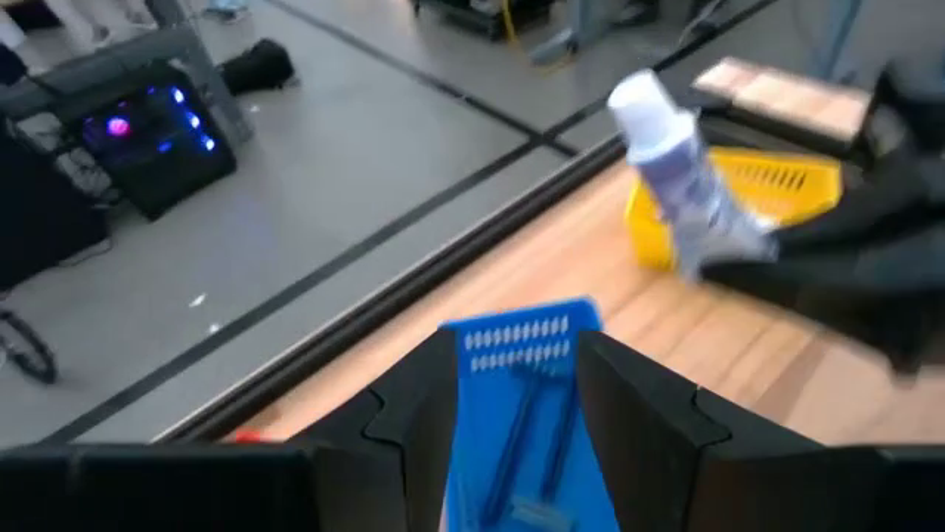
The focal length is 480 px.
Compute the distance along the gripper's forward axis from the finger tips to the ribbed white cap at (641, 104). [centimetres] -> Approx. 6.5 centimetres
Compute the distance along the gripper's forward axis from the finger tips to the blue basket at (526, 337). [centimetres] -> Approx. 21.7 centimetres
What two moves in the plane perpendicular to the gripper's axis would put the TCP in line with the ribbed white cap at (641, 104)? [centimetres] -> Right 4.2 centimetres and up 5.3 centimetres
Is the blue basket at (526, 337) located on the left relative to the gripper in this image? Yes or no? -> No
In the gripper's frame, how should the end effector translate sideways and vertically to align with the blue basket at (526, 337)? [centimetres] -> Right 2.6 centimetres and down 11.0 centimetres
